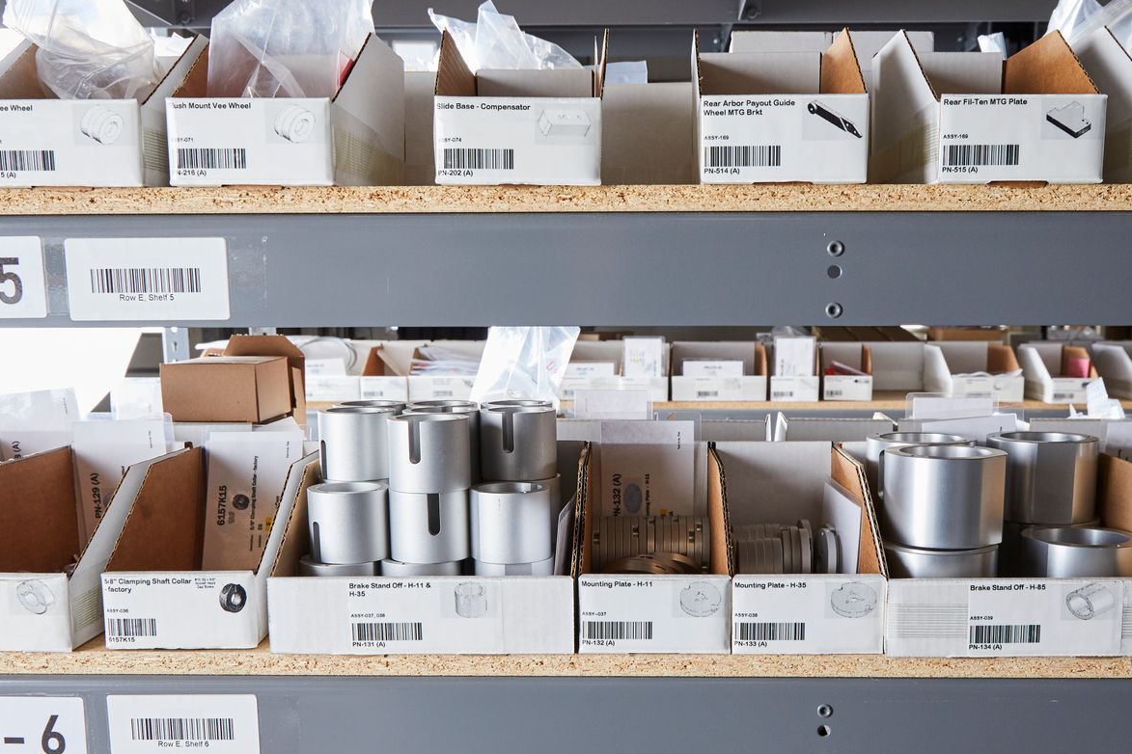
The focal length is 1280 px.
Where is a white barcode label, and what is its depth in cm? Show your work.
Location: (146, 279)
Edge pixels: (65, 277), (228, 281)
Size in pixels = √((228 − 65)² + (281 − 277)²) = 163 px
Physical size ≈ 10.2 cm
Depth = focal length × physical size ÷ size in pixels = 1280 × 10.2 ÷ 163 = 80.1 cm
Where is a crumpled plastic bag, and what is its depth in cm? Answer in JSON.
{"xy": [77, 23], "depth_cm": 86.3}
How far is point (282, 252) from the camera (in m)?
0.80
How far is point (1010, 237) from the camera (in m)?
0.80
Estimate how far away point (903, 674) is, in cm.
82.7
